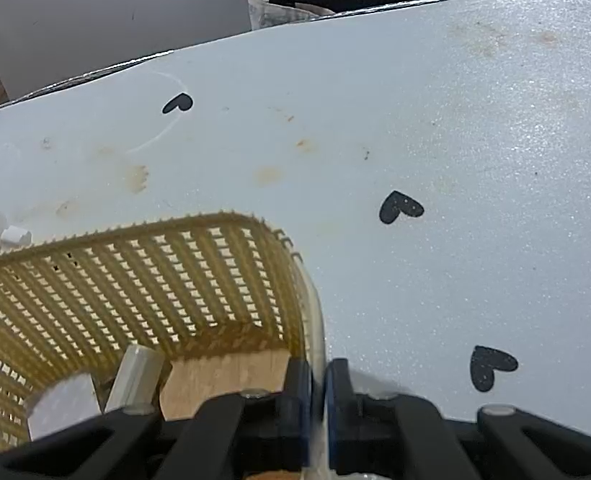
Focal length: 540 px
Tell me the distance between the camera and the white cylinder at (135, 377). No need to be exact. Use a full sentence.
The estimated depth of the white cylinder at (135, 377) from the camera is 242 millimeters.
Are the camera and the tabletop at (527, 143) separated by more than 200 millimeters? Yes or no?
Yes
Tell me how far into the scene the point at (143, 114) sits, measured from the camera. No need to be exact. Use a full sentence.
Seen from the camera, the point at (143, 114) lies at a depth of 449 millimeters.
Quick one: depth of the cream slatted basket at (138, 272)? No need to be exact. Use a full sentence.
Relative to the camera, the cream slatted basket at (138, 272) sits at a depth of 234 millimeters.
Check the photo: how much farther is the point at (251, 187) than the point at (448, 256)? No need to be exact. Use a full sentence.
Seen from the camera, the point at (251, 187) lies further off than the point at (448, 256) by about 69 millimeters.
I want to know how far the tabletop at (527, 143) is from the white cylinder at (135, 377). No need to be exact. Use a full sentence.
Going straight from the tabletop at (527, 143) to the white cylinder at (135, 377) covers 282 millimeters.
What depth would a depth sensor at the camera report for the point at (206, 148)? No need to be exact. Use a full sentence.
The camera sees the point at (206, 148) at a depth of 399 millimeters.
